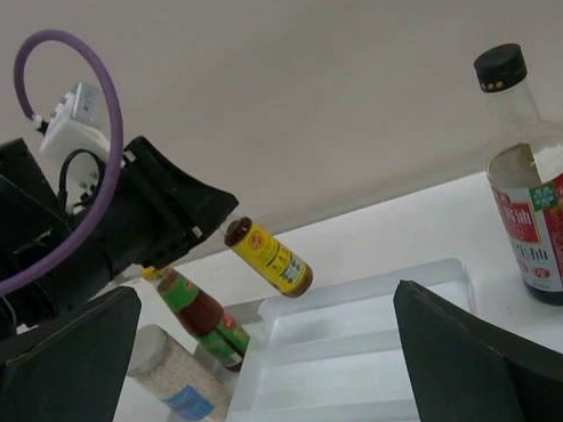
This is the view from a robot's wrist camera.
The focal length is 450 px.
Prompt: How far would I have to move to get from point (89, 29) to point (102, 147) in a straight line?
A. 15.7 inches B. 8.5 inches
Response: A

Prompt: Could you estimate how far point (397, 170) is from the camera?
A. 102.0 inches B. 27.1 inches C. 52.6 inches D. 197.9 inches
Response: B

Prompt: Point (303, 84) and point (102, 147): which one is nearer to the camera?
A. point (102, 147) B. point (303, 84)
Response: A

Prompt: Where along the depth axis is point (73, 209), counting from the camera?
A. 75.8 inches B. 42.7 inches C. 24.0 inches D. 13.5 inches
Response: D

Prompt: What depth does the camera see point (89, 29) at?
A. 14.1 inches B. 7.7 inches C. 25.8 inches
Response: C

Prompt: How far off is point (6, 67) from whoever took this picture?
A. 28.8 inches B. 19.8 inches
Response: A

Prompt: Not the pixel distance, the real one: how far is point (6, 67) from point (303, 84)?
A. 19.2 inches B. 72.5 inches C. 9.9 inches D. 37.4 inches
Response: A

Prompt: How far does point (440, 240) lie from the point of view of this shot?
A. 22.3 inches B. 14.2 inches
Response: A

